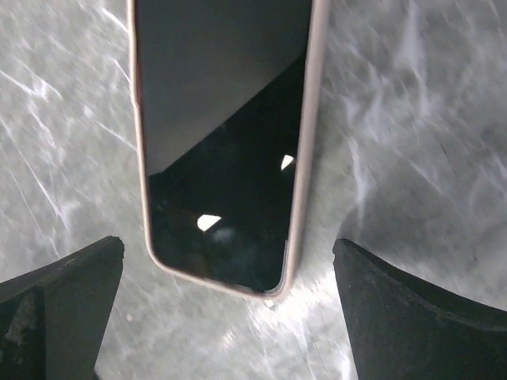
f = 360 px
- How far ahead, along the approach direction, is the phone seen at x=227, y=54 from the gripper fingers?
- About 1.7in.
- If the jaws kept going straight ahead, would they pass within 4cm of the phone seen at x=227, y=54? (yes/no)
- No
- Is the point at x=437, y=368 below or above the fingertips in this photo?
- Below.
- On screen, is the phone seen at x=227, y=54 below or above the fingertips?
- Above.
